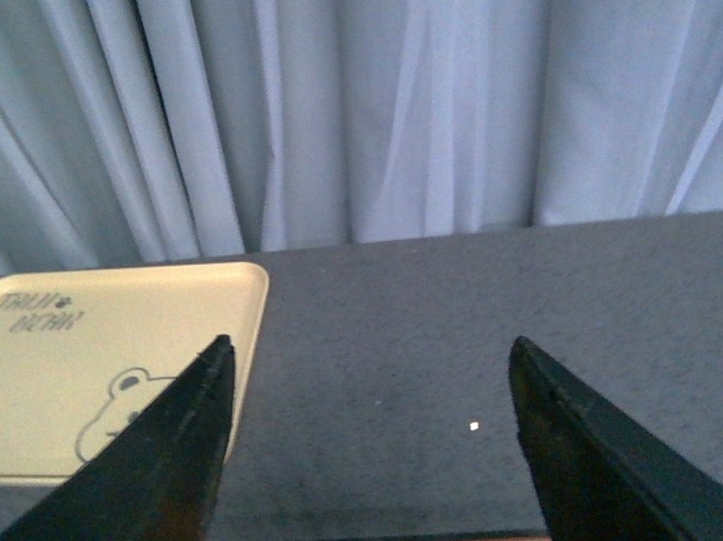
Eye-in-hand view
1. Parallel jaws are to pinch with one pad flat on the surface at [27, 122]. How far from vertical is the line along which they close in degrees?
88 deg
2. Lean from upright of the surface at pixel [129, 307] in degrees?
89 deg
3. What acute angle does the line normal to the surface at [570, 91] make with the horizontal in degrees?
2 deg
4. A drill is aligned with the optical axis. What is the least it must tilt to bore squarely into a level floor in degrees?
51 deg
